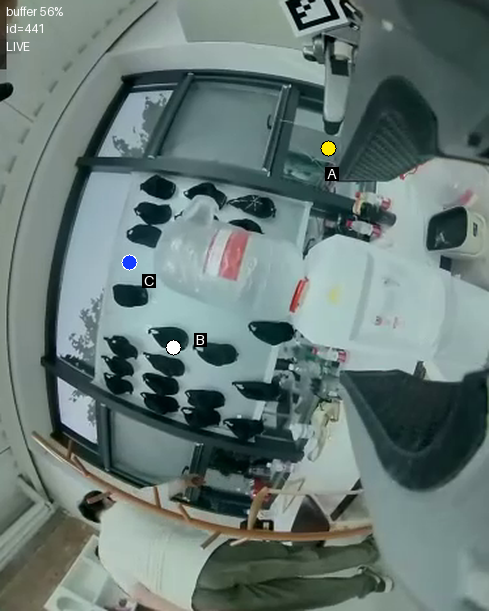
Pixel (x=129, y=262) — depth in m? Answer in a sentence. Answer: The camera depth at pixel (x=129, y=262) is 1.17m.
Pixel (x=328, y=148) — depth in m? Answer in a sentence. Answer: From the lens, pixel (x=328, y=148) is about 1.09m away.
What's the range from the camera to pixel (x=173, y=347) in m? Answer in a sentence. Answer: Pixel (x=173, y=347) lies at roughly 1.20m from the camera.
